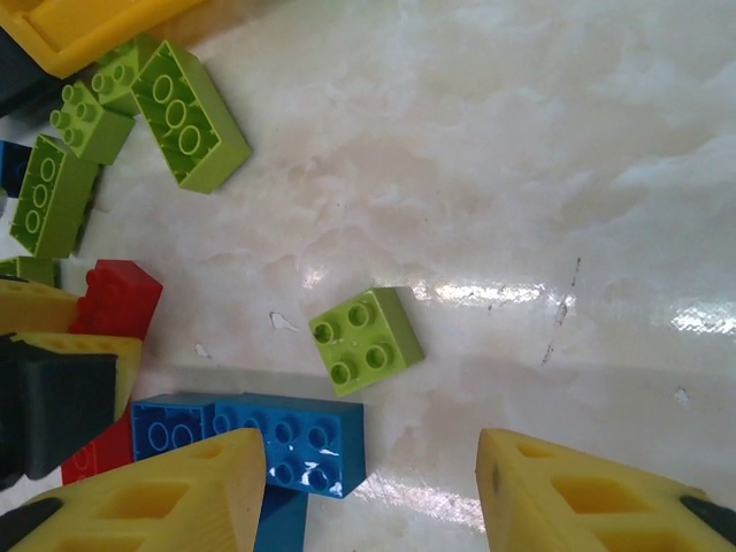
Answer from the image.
- Are the robot's fingers to the left of the lime square lego at (96, 131)?
A: Yes
B: No
- B: No
- What horizontal direction, left or right, takes the square lime brick at (366, 342) to the red lego at (119, 304) in this picture?
A: right
B: left
- B: left
- Moving forward 2.3 inches, would the gripper's fingertips go farther than the red lego at (119, 304)?
A: No
B: Yes
- A: No
- Toward the lime square lego at (96, 131) in the image: is the red lego at (119, 304) moved up or down?
A: down
B: up
- B: up
- in the photo, does the square lime brick at (366, 342) have to go down or up to get to the lime square lego at (96, 131)?
A: down
B: up
- B: up
